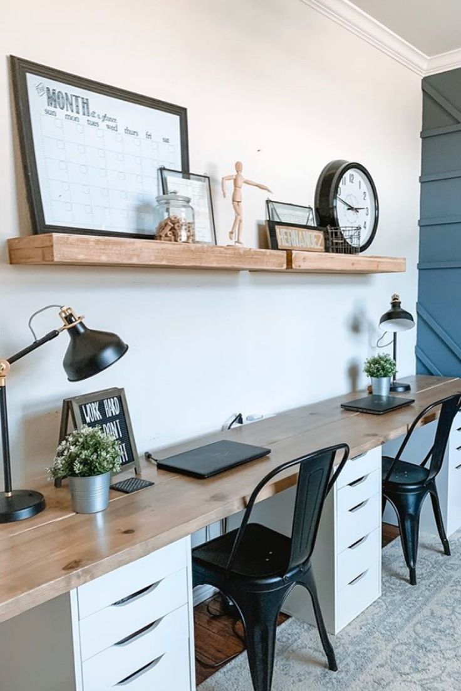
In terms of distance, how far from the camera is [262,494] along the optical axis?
169cm

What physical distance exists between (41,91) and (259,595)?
164 centimetres

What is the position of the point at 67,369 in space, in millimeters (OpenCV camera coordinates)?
(-444, 66, 1541)

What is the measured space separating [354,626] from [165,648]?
105cm

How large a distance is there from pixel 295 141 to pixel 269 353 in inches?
40.6

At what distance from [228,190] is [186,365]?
76 cm

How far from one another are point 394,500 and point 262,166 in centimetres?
160

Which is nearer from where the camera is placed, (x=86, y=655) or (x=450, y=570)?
(x=86, y=655)

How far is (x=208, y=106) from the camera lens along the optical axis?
88.7 inches

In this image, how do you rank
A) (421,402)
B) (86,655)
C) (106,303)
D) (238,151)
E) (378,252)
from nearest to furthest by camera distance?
(86,655), (106,303), (238,151), (421,402), (378,252)

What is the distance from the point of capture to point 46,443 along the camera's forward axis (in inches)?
70.4

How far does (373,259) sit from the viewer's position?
112 inches

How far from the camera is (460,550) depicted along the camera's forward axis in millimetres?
2816

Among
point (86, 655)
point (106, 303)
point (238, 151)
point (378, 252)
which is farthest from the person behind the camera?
point (378, 252)

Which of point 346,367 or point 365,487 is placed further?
point 346,367

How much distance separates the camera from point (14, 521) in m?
1.43

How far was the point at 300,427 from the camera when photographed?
2396 millimetres

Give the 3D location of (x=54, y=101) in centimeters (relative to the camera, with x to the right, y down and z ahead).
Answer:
(-54, -75, 172)

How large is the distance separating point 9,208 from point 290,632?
182 cm

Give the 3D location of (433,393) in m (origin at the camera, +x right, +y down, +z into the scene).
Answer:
(1.11, 0.26, 3.08)

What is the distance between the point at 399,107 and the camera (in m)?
3.45

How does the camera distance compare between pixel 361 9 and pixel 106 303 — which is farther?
pixel 361 9

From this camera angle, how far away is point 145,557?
1354 mm
